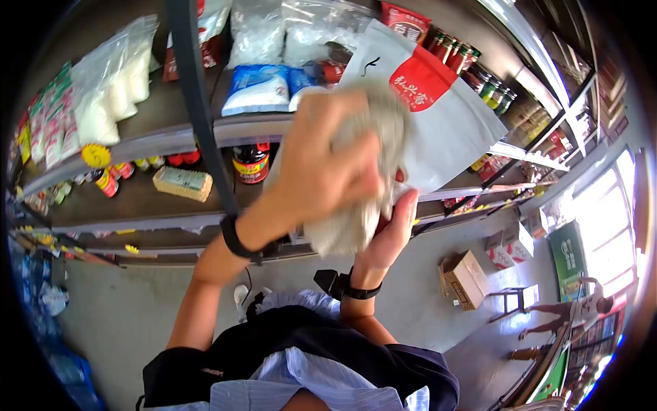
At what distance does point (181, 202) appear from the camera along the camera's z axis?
68.4 centimetres

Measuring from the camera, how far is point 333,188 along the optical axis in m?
0.15

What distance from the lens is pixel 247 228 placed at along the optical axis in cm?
21.5

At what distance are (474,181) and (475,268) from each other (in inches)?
39.88

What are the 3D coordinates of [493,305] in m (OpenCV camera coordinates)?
(1.762, 1.102, 1.500)

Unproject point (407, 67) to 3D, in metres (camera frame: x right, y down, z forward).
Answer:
(0.066, -0.111, 0.140)

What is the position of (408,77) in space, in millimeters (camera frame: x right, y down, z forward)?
(66, -101, 142)

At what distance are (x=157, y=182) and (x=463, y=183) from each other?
1379 mm

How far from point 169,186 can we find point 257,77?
447mm

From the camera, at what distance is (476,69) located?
520mm

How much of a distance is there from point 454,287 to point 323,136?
1883 millimetres

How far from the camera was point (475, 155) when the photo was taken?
131mm

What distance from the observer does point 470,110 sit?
0.395 feet

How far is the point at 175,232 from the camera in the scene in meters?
0.87

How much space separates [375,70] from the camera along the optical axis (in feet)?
0.53

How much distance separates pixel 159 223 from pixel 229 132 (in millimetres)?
797

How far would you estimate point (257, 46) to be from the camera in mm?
346
